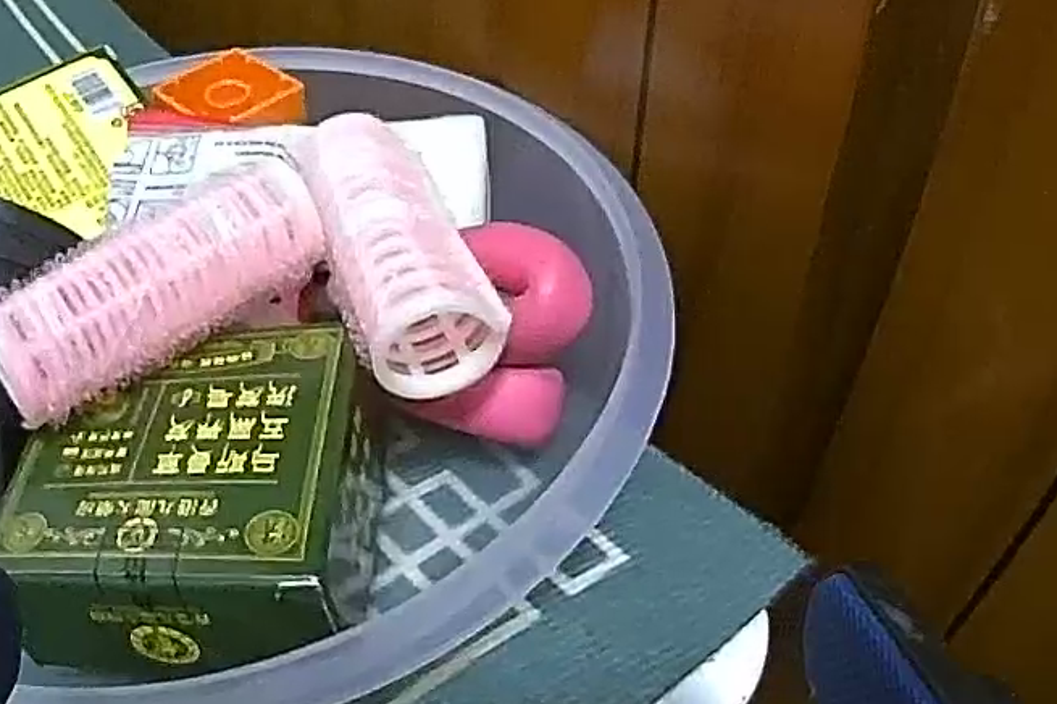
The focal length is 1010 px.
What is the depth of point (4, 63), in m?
0.418
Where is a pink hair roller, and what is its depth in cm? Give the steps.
Position in the image: (158, 283)
Endpoints: (122, 226), (188, 347)
Size in pixels = sqrt((188 - 122)^2 + (347 - 226)^2) = 138 px
Actual size: about 2.6 cm
Depth = focal length * actual size / size in pixels = 1010 * 2.6 / 138 = 19.0 cm
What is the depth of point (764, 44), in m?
0.206
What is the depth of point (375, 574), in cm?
20.1
